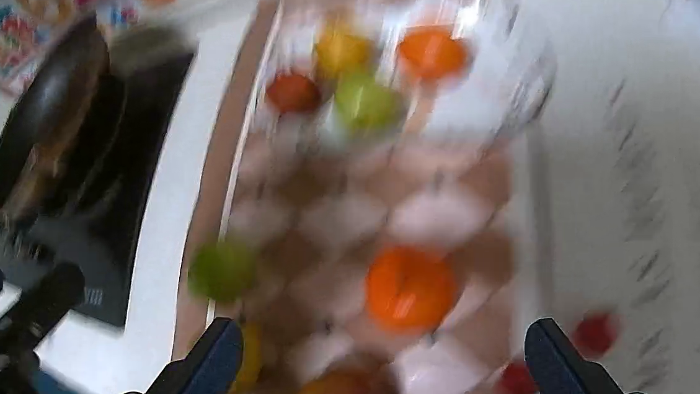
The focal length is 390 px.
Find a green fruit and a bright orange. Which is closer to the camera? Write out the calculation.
Green fruit: pixel (224, 267), depth ≈ 29.3 cm
Bright orange: pixel (410, 286), depth ≈ 24.4 cm
Comparison: 24.4 < 29.3
Answer: bright orange
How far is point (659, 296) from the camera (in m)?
0.233
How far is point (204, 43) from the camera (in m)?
0.476
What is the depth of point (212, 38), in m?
0.473
